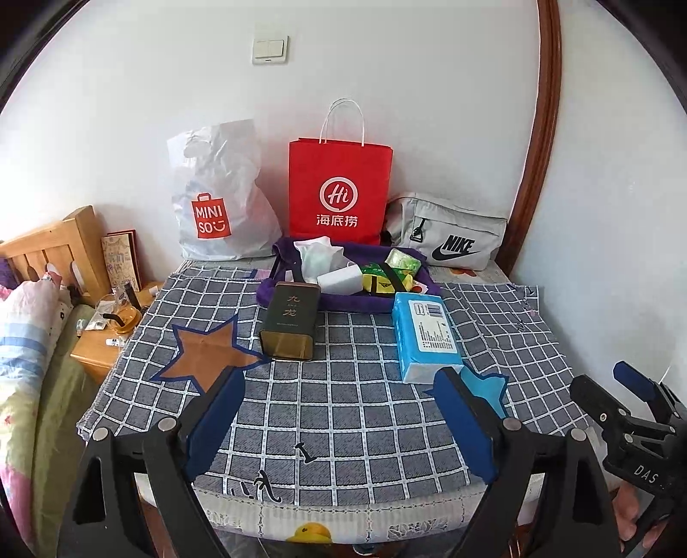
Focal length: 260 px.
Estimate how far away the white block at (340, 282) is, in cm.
49.1
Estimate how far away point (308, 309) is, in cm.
40.2
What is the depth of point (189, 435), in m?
0.065
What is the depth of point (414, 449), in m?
0.298
